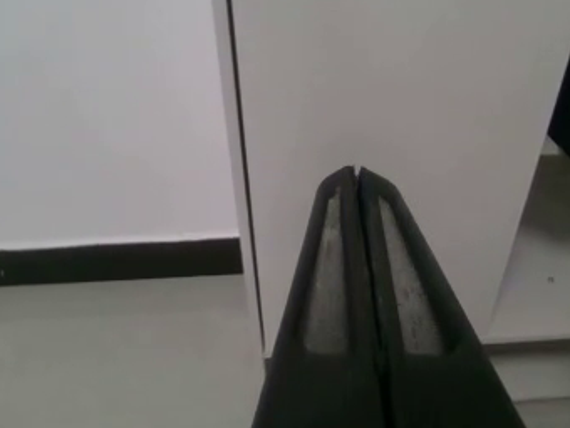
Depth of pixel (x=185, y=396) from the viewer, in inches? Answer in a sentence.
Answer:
Pixel (x=185, y=396) appears at a camera distance of 30 inches.
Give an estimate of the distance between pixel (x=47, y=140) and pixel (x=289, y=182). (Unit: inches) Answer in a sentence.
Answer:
The estimated distance from pixel (x=289, y=182) to pixel (x=47, y=140) is 18 inches.
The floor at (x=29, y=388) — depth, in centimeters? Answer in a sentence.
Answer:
Along the camera's viewing axis, the floor at (x=29, y=388) is 79 centimeters out.
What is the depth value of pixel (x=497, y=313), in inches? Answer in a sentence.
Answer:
In camera coordinates, pixel (x=497, y=313) has a depth of 27 inches.
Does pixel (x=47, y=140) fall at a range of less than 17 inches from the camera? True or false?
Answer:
False.
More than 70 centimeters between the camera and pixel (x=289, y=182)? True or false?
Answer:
False.
